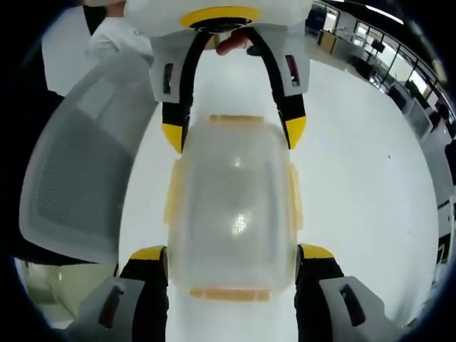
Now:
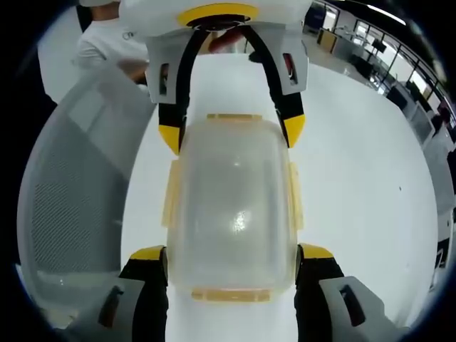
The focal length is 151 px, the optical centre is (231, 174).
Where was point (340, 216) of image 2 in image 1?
[326, 163]
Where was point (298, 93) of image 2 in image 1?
on the gripper
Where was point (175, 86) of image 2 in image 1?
on the gripper
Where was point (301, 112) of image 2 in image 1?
on the gripper
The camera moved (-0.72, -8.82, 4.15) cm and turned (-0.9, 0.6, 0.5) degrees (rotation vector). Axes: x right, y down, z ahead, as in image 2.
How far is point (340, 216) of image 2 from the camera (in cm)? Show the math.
Match in image 1: (326, 163)
Lens distortion: too large to triangulate
Depth by eye ≈ 17.8 cm
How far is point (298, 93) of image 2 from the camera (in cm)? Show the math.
Match in image 1: it moves with the camera, so can't triangulate
Depth by eye ≈ 9.8 cm
